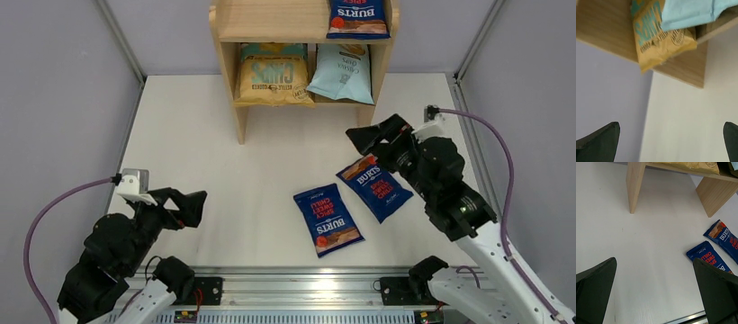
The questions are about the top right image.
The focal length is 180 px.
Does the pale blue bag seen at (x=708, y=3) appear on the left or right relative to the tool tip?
Relative to my fingers, the pale blue bag seen at (x=708, y=3) is on my right.
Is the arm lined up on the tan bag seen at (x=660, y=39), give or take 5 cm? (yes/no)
no
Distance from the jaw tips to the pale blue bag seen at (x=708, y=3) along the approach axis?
In the gripper's forward direction, the gap from the tips to the pale blue bag seen at (x=708, y=3) measures 18.9 cm.
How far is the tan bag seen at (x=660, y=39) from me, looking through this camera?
The distance from the camera to the tan bag seen at (x=660, y=39) comes out to 37.8 cm.
